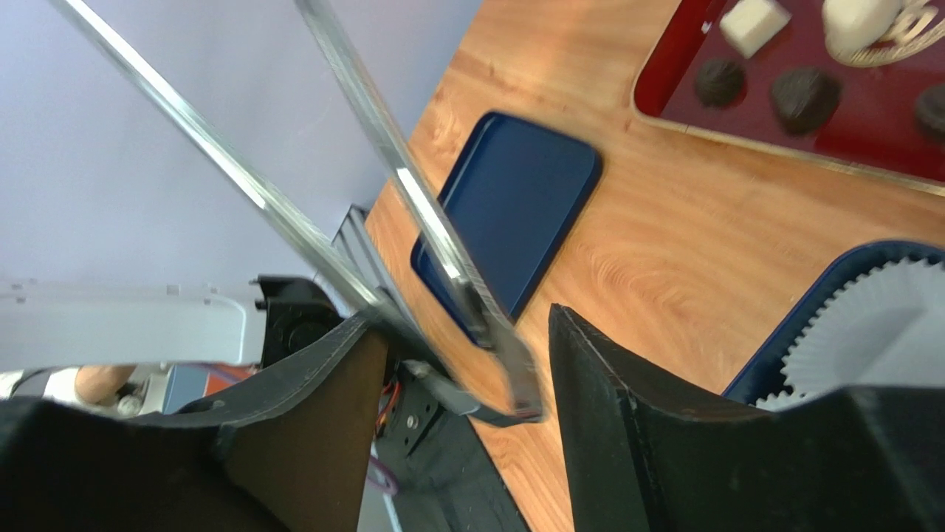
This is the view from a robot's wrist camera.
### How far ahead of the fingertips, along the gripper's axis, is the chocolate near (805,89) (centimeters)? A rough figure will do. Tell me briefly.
14 cm in the pointing direction.

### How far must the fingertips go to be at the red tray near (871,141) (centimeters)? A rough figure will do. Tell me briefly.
I'd put it at 22 cm.

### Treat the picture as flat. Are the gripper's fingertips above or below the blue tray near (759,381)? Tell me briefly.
The gripper's fingertips appear above the blue tray near (759,381) in the picture.

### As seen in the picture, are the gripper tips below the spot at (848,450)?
No.

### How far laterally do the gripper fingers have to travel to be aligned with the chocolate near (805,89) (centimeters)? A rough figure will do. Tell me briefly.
My estimate is 17 cm right.

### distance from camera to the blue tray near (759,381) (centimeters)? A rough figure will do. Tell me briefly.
Roughly 19 cm.

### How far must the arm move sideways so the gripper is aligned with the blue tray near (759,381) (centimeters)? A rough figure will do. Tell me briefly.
About 12 cm right.

